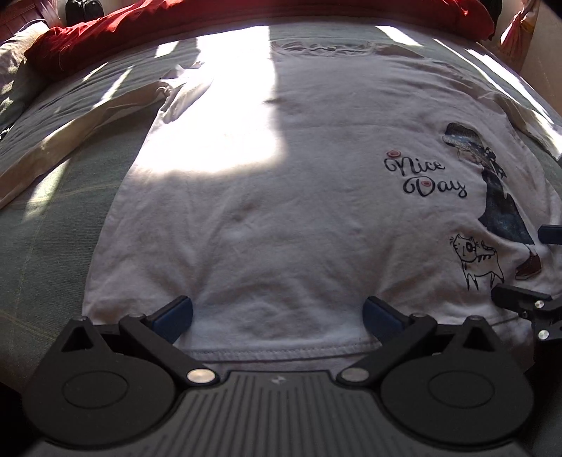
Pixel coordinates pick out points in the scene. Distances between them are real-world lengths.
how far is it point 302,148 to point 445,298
16 cm
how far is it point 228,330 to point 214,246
6 cm
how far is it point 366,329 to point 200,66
43 cm
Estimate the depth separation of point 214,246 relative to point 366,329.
3 cm
